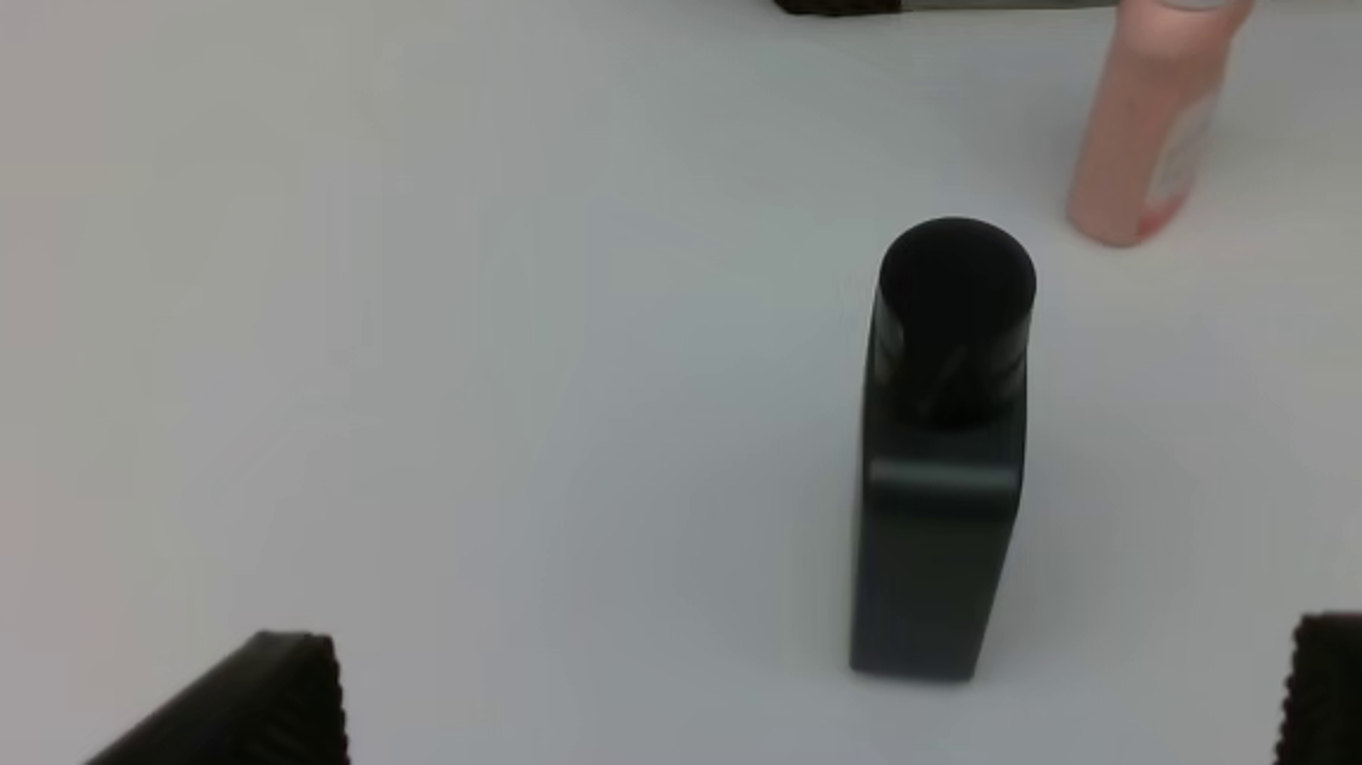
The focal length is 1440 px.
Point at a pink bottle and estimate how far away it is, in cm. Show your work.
Location: (1184, 1)
Opposite edges: (1108, 59), (1216, 95)
Apparent size = sqrt((1216 - 1108)^2 + (95 - 59)^2) = 114 px
Physical size ≈ 3.2 cm
Distance = focal length * physical size / apparent size = 1440 * 3.2 / 114 = 40.4 cm
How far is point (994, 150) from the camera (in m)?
0.498
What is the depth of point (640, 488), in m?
0.413
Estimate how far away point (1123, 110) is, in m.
0.421
